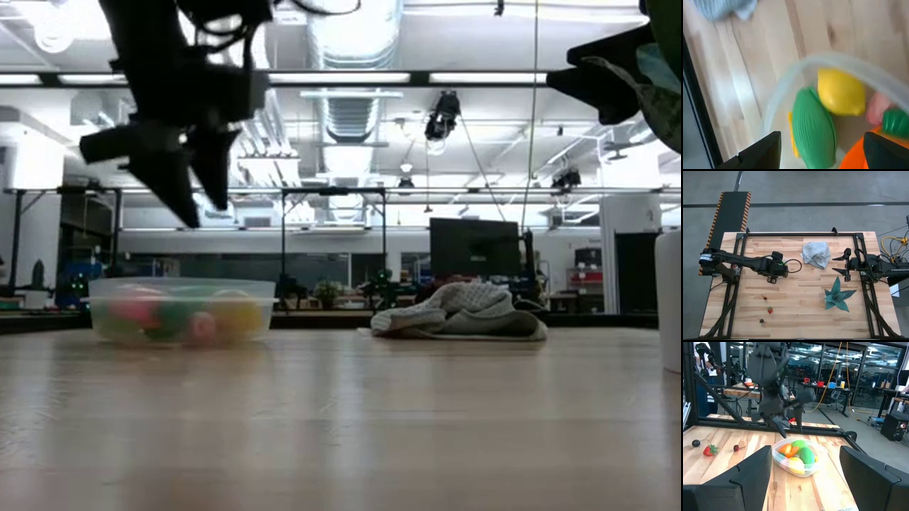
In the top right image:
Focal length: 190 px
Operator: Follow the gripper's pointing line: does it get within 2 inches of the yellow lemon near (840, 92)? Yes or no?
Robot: yes
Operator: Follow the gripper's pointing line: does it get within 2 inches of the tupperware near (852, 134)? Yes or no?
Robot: no
